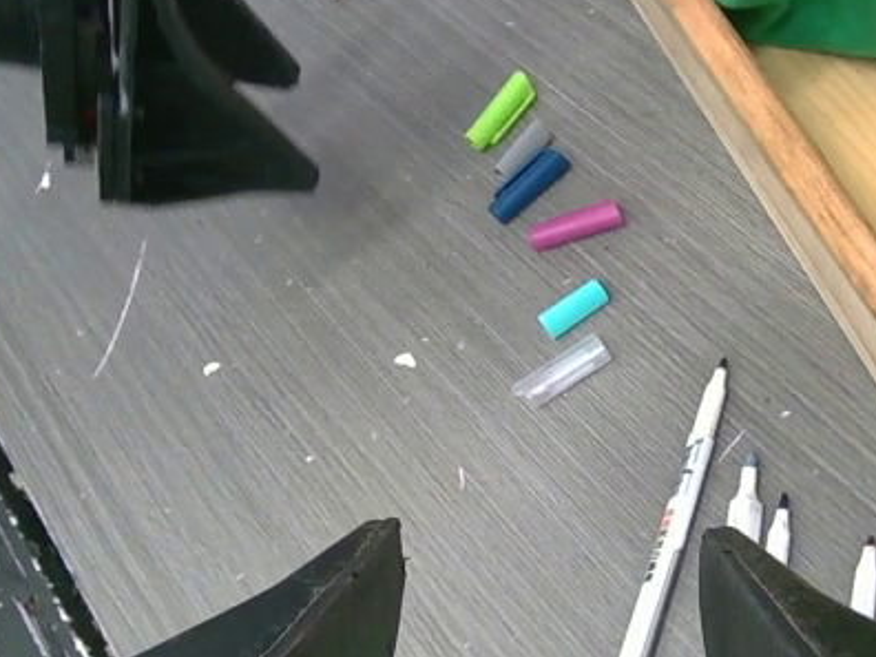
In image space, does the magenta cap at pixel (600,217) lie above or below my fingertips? above
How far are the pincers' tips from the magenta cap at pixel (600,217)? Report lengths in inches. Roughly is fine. 10
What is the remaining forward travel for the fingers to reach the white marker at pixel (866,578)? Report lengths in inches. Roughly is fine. 3
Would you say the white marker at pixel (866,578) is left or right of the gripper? right
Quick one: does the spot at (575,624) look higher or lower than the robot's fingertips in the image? lower
